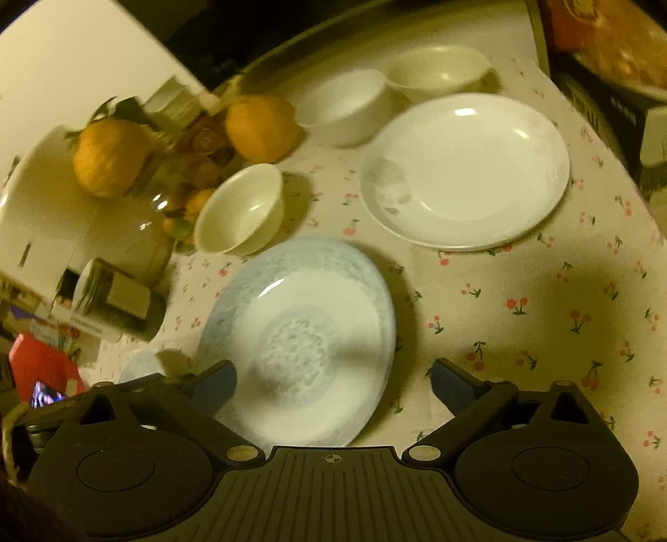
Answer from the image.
Prompt: Is the table at (521, 291) nearer than 310 millimetres to the camera or not?
Response: yes

Prompt: How far would I have to move to get from the spot at pixel (269, 82) to the spot at pixel (361, 395) in a straight line?
Response: 419 millimetres

Prompt: Compute the norm of the vector from the blue-patterned plate at (299, 317) to the spot at pixel (573, 225).
Response: 220 millimetres

